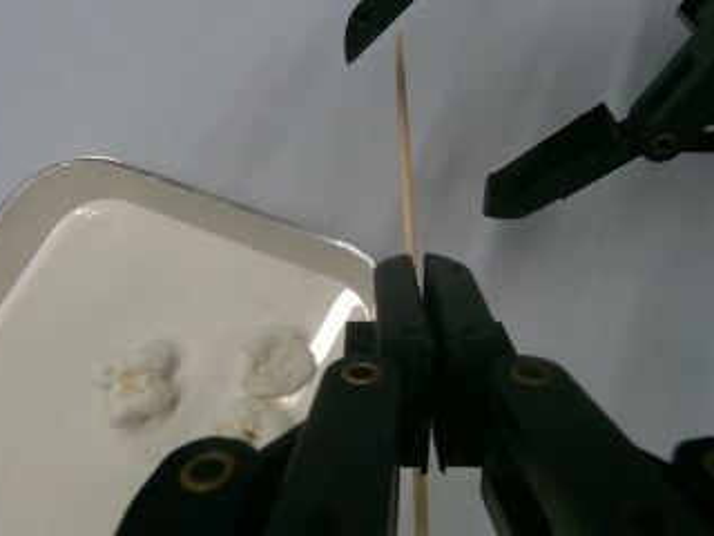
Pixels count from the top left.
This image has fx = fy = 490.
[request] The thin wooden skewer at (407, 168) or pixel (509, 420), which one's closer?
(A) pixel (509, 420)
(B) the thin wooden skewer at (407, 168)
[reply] (A) pixel (509, 420)
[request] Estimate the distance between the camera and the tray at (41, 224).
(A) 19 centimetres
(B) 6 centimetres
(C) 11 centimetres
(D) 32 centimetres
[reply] (A) 19 centimetres
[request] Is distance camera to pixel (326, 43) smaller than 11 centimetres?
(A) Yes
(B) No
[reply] (B) No
